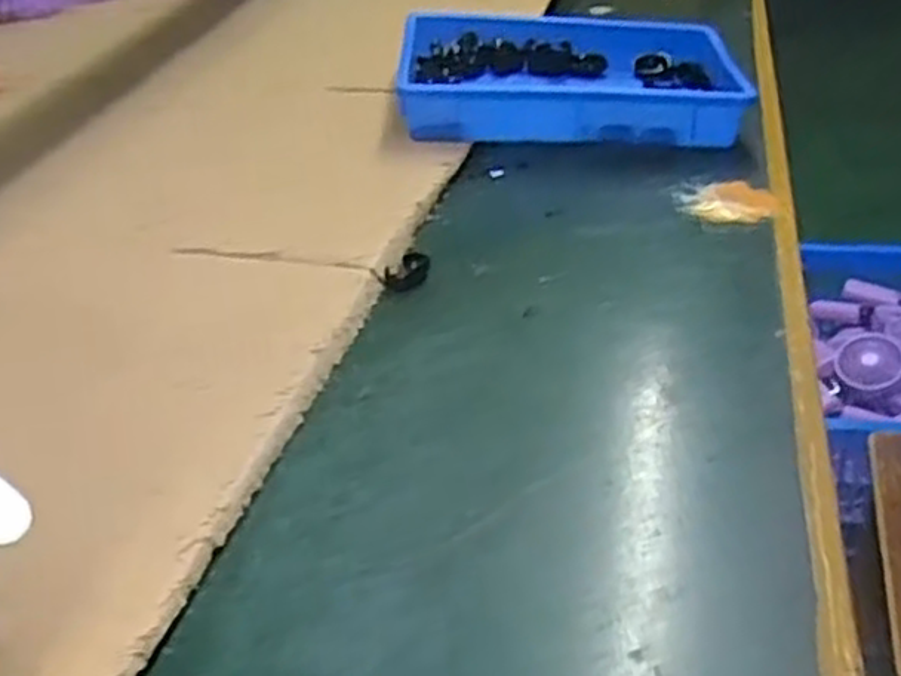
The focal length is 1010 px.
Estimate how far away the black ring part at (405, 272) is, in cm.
84.8
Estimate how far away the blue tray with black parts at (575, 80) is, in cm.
109.5
